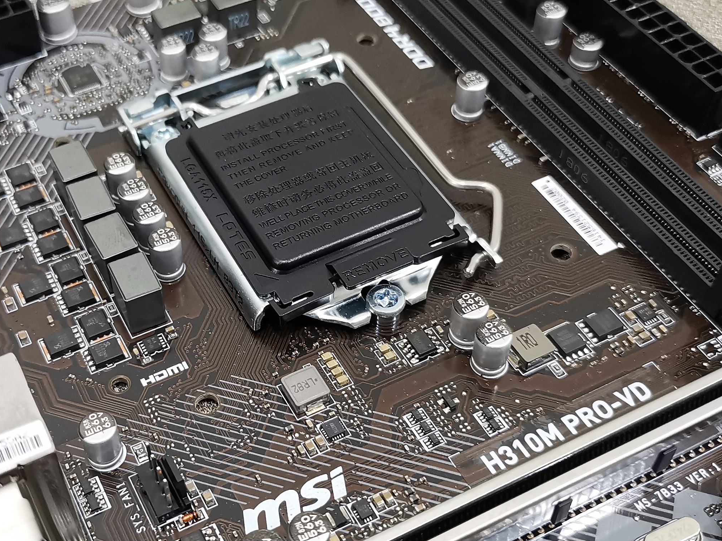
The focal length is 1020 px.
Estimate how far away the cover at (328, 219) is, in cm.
20.2
